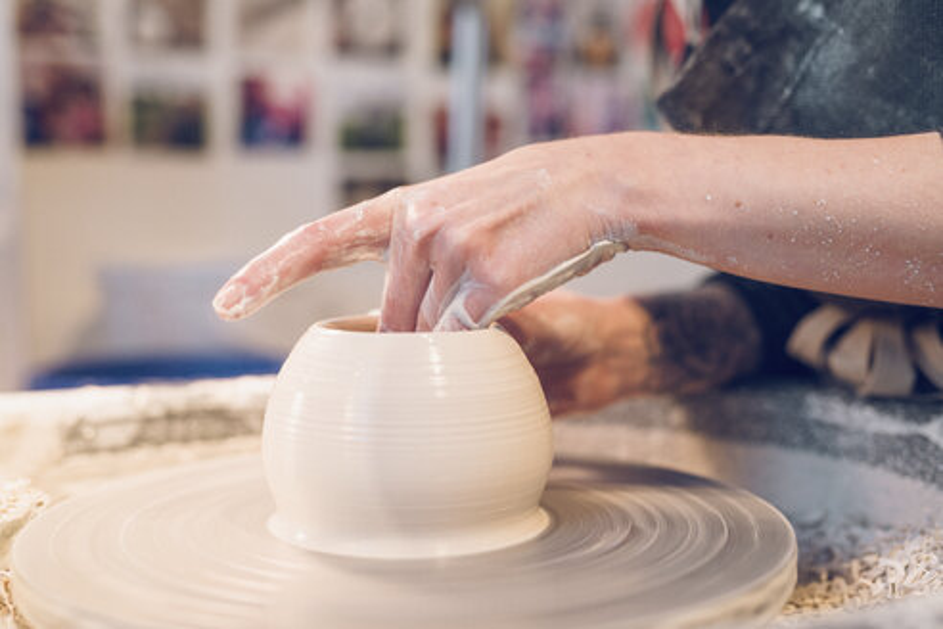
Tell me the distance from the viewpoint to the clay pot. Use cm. 63.3 centimeters
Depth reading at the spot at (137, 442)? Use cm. 83.6 centimeters
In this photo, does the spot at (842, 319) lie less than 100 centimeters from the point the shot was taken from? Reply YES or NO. YES
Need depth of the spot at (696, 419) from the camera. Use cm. 89.9 centimeters
